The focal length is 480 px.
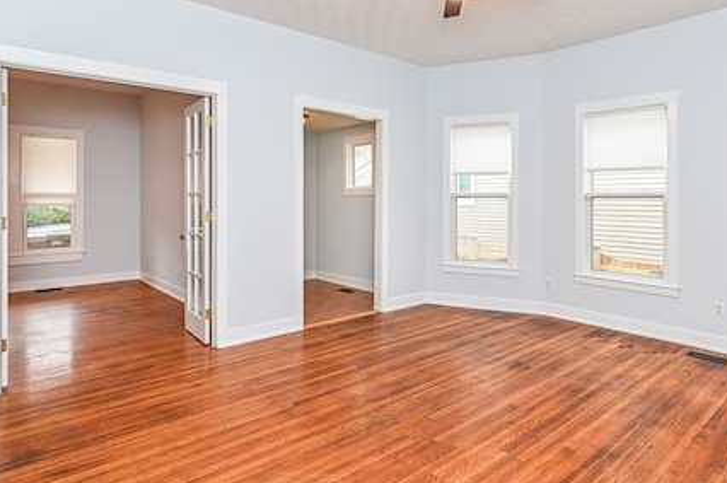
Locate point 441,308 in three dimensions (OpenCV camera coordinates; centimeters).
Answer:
(96, 78, 578)

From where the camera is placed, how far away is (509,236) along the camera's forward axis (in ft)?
18.0

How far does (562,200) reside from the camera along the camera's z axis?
16.4 ft

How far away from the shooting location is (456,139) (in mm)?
5774

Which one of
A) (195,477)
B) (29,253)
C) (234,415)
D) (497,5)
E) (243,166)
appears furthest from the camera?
(29,253)

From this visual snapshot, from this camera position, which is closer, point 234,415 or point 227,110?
point 234,415

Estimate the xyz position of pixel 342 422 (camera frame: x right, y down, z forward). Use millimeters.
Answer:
(-104, 1068, 3028)

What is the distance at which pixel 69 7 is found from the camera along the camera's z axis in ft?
11.9

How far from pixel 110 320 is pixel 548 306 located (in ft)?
15.8

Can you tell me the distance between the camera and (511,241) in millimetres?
5460

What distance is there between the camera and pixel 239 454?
273 centimetres

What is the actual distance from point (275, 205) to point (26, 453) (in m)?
2.56

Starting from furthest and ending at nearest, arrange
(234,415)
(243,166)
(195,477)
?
(243,166) > (234,415) > (195,477)

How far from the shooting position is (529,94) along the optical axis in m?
5.19

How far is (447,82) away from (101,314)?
190 inches

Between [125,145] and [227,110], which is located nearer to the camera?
[227,110]

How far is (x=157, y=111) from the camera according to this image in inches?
291

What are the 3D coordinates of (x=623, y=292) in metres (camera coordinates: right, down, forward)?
(2.63, 0.51, 4.61)

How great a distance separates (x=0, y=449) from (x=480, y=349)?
3216 mm

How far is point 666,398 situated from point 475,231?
9.89 feet

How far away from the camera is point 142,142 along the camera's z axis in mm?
8148

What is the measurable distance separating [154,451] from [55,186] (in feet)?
20.6
